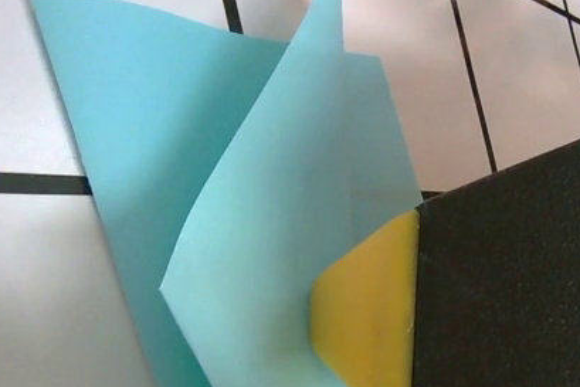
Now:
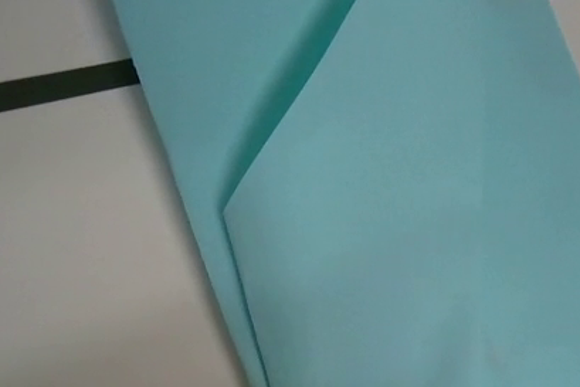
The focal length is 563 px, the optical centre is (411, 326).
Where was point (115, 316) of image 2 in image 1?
[41, 359]
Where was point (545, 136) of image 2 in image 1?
hidden
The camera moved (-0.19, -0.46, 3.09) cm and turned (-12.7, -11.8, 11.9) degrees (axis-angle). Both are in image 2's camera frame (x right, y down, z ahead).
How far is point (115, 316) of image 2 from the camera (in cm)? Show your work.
Same point in image 1: (41, 359)
Lens distortion: small
Corrected for the turn = (41, 359) rotated by (12.7, 11.8, -11.9) degrees = (190, 294)
Shift in x = 190 - 115 = 75 px
Pixels from centre = 190 - 411 = -221 px
Depth = (focal length · move right - pixels from centre · move ahead) / shift = (563 · (-0.19) - (-221) · 3.09) / 75 = (-106.97 - (-682.89)) / 75 = 575.92 / 75 = 7.7 cm
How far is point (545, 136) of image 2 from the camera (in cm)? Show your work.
Same point in image 1: hidden, so can't triangulate
Depth ≈ 12.8 cm
